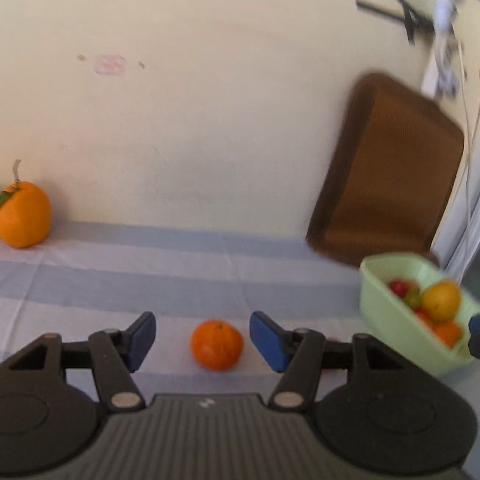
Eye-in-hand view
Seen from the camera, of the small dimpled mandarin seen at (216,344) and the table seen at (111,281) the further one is the table.
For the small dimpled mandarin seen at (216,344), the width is 39 mm.
